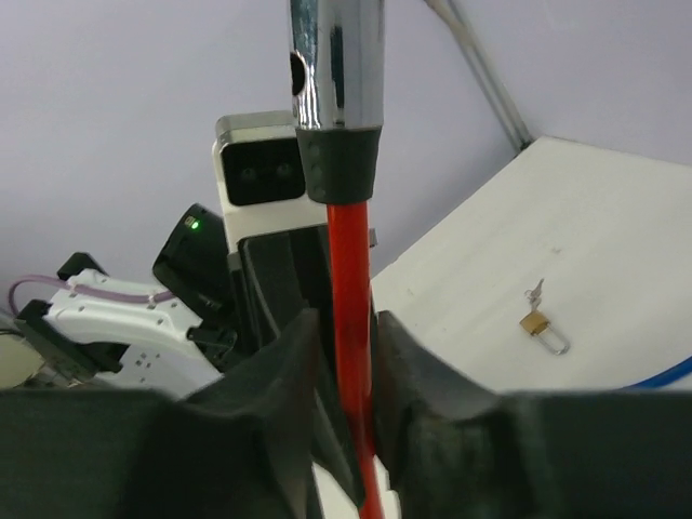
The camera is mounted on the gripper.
The small brass padlock at pixel (540, 323) lies at a distance from pixel (368, 146) of about 51.5 centimeters.
Straight-line distance, pixel (254, 174) to pixel (659, 479): 19.6 centimeters.
The camera sees the small brass padlock at pixel (540, 323) at a depth of 55.2 centimeters.
The distance from pixel (651, 57) to pixel (580, 288) is 29.6 centimeters.
Looking through the camera, pixel (580, 288) is about 56.6 centimeters away.
